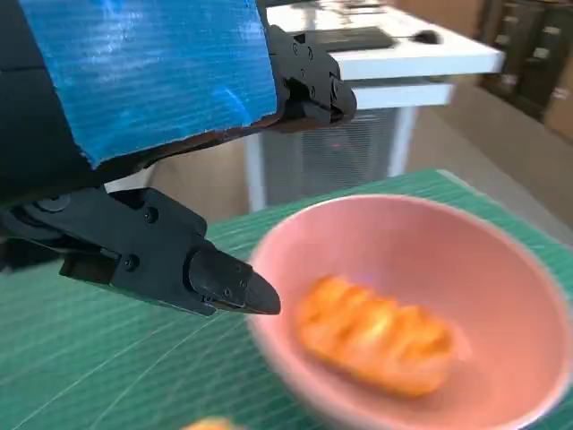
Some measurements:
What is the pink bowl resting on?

A green mat with lines

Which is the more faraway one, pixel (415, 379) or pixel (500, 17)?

Pixel (500, 17)

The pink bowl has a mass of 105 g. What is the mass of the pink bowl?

The pink bowl has a mass of 105 g.

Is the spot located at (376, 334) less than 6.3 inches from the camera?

No

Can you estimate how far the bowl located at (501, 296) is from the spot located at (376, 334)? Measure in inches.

3.7 inches

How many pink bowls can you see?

Just one

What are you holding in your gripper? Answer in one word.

Nothing

